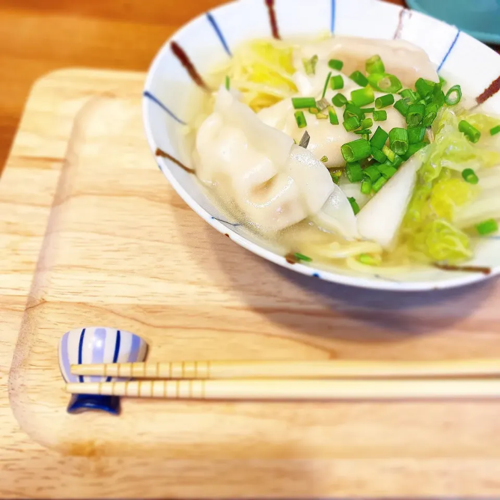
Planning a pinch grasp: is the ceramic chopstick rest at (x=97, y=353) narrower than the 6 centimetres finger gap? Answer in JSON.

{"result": true}

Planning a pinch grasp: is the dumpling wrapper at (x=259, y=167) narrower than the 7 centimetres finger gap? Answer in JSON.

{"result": true}

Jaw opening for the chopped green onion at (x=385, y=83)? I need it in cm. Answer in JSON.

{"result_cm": 1.0}

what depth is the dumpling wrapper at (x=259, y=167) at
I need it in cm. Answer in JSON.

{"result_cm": 29.9}

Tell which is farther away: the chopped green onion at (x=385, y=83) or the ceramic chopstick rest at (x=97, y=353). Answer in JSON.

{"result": "chopped green onion"}

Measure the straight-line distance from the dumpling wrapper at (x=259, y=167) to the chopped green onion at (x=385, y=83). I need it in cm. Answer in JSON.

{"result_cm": 8.6}

